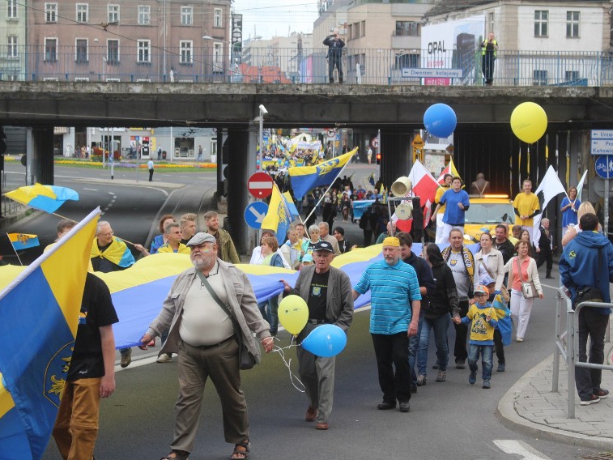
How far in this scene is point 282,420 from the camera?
10303 millimetres

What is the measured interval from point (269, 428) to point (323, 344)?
1.02m

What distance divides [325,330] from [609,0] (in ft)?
239

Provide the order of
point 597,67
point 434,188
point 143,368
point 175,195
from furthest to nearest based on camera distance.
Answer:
point 175,195 > point 597,67 > point 434,188 > point 143,368

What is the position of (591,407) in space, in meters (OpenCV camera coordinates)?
(2.75, 1.71, 10.34)

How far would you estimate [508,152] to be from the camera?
1744 inches

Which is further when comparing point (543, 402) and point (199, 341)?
point (543, 402)

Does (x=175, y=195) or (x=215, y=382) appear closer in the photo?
(x=215, y=382)

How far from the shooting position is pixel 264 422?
1022cm

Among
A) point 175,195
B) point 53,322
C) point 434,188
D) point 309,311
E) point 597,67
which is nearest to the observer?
point 53,322

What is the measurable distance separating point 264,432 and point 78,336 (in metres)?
2.78

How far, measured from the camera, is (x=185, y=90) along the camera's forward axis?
3241 cm

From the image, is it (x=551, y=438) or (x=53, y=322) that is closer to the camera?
(x=53, y=322)

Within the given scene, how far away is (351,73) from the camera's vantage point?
117ft

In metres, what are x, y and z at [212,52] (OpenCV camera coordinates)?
(-3.10, -5.87, 35.29)

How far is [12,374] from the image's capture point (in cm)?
668

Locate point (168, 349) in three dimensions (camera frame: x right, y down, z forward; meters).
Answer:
(-1.14, 0.98, 8.78)

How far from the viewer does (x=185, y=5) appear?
49703mm

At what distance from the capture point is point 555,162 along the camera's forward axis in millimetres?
40834

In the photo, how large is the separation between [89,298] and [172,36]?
3410cm

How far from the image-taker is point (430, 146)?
6122 centimetres

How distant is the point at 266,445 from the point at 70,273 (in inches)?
116

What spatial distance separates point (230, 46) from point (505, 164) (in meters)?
12.7
